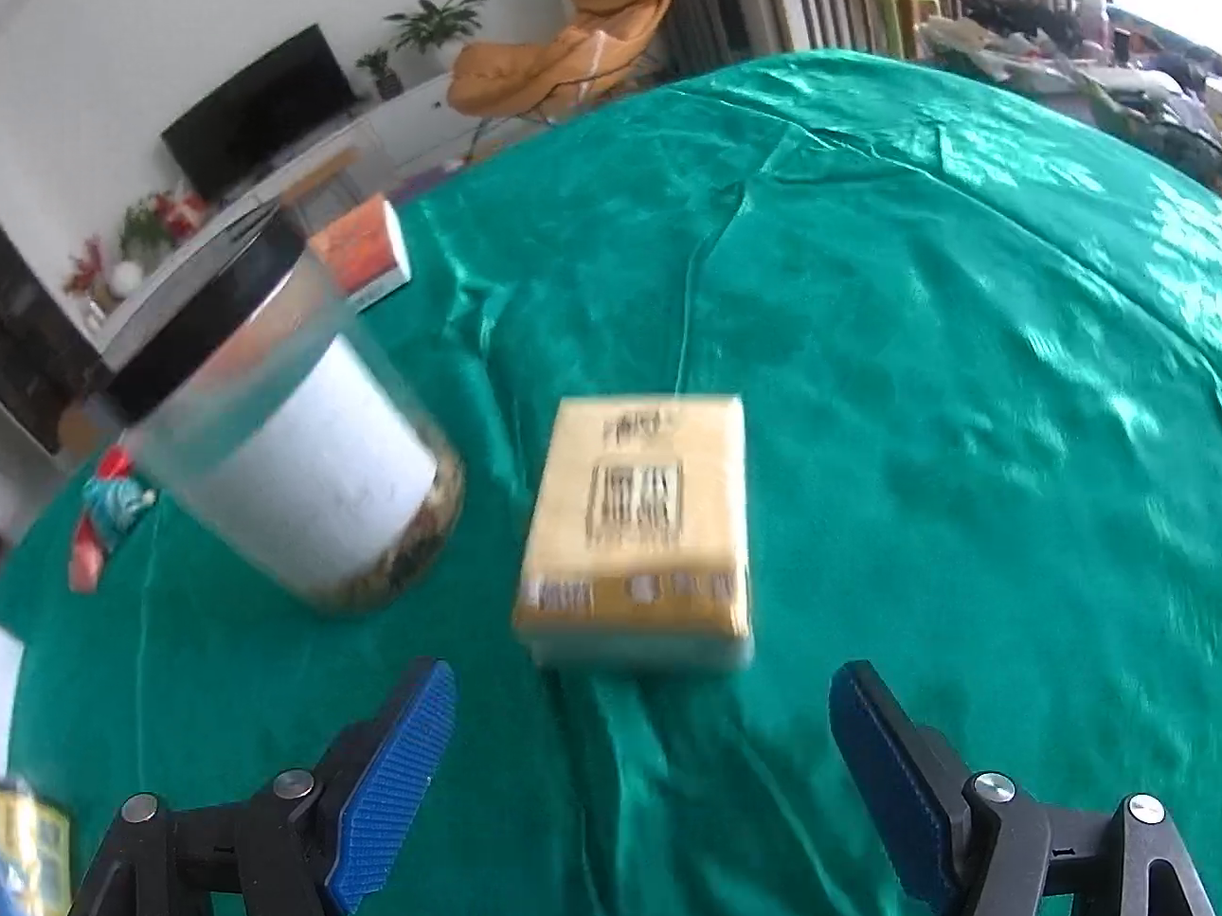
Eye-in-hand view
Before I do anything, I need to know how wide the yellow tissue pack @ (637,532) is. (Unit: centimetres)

Maybe 5.3 centimetres.

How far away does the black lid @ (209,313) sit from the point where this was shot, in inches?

Roughly 4.2 inches.

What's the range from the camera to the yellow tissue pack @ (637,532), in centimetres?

Close to 13.7 centimetres.

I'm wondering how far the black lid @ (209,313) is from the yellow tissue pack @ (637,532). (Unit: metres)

Looks like 0.118 metres.

